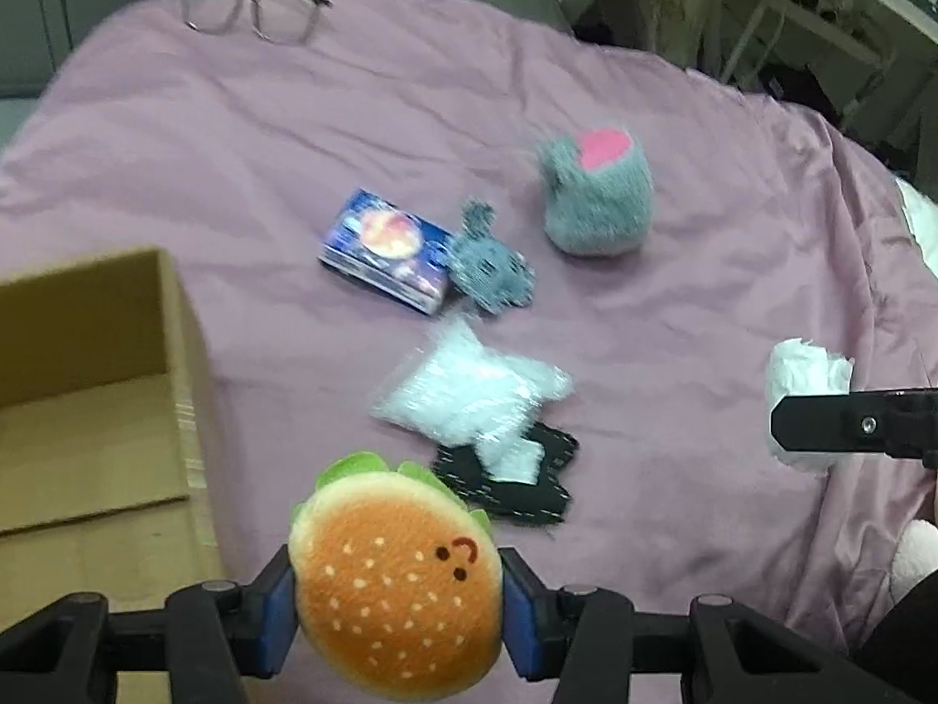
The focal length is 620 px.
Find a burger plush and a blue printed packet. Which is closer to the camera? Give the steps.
Burger plush: pixel (397, 583), depth ≈ 11.9 cm
Blue printed packet: pixel (387, 252), depth ≈ 33.7 cm
Compare the depths: 11.9 < 33.7
Closer to the camera: burger plush
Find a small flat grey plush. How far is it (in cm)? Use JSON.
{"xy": [487, 260], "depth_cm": 33.9}
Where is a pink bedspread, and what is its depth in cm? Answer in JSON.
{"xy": [698, 293], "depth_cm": 37.2}
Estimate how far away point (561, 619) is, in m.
0.103
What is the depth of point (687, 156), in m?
0.444
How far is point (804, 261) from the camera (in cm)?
41.7
